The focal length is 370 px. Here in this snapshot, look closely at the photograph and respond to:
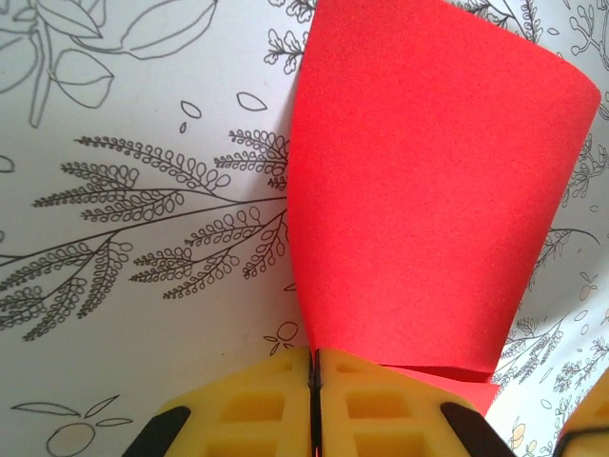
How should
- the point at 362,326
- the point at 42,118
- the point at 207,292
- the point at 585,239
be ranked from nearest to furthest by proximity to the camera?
1. the point at 42,118
2. the point at 207,292
3. the point at 362,326
4. the point at 585,239

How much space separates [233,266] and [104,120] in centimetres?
4.0

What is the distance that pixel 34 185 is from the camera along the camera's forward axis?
0.066 m

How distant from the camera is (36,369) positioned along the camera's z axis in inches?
2.84

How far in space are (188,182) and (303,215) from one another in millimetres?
29

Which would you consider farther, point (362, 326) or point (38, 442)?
point (362, 326)

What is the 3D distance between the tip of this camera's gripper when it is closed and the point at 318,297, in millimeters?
17

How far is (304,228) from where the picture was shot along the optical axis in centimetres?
9.5

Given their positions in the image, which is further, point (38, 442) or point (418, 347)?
point (418, 347)

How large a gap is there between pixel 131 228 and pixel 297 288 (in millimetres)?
43

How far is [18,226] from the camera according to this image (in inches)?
2.59

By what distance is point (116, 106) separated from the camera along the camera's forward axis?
6.9 cm

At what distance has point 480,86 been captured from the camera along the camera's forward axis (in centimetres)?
11.1

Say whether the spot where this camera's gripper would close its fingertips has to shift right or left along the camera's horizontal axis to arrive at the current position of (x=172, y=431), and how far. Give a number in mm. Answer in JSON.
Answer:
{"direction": "left", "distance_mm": 22}

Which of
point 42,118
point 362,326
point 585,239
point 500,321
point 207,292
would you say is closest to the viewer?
point 42,118

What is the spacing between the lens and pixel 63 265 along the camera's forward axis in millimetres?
71

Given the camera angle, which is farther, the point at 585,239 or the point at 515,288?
the point at 585,239

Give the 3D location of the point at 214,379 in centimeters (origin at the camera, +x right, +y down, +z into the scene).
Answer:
(-2.3, 3.7, 9.1)

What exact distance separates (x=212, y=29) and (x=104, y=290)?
57mm

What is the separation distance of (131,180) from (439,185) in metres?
0.083

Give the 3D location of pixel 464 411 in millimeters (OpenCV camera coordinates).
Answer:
(26, 30, 60)

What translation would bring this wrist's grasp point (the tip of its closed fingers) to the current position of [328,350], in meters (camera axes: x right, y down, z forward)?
(0.003, -0.006, -0.008)

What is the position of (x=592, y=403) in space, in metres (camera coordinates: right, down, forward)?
(0.081, 0.050, 0.105)

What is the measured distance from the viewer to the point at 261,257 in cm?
9.0

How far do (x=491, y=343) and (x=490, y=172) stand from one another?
6.4 centimetres

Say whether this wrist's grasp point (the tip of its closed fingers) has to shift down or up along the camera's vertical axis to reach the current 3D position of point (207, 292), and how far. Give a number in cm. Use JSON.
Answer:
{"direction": "up", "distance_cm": 2.0}

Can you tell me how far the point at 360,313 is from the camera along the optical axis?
0.108m
